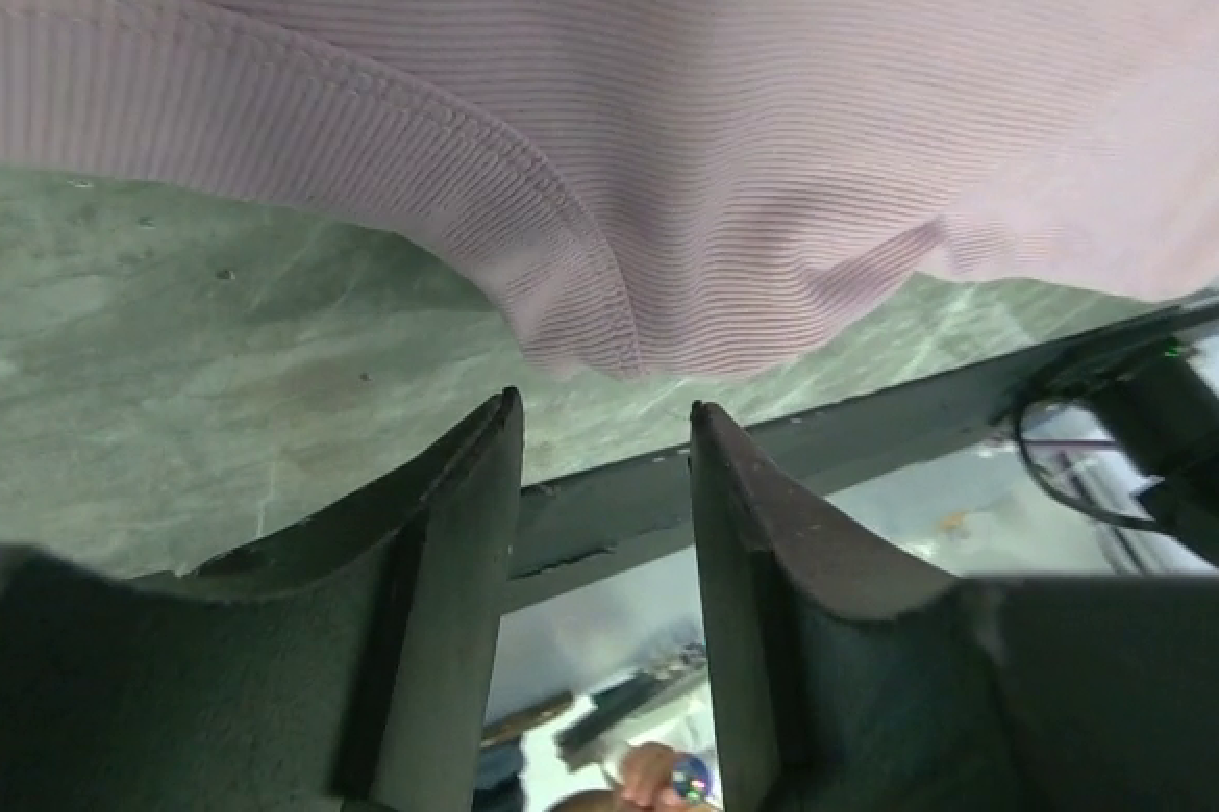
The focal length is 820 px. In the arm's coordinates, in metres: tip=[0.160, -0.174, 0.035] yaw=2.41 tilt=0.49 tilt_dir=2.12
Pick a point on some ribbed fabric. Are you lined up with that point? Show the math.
Ribbed fabric: pixel (711, 73)
Going straight down, the gripper lands at: (568, 345)
Offset right in the picture ≈ 0.034 m
Offset up in the picture ≈ 0.045 m
Picture right, in the arm's axes = (cos(yaw), sin(yaw)) = (cos(2.41), sin(2.41)) = (-0.744, 0.668)
Picture up, in the arm's axes = (-sin(yaw), cos(yaw)) = (-0.668, -0.744)
Move = offset right × picture right + offset up × picture up = 0.034 × (-0.744, 0.668) + 0.045 × (-0.668, -0.744) = (-0.055, -0.011) m
Target = tip + move = (0.160, -0.174) + (-0.055, -0.011) = (0.105, -0.185) m
Distance to move = √((-0.055)² + (-0.011)²) = 0.056 m
Lined up (within 0.02 m)? 0.056 ≥ 0.02, so no
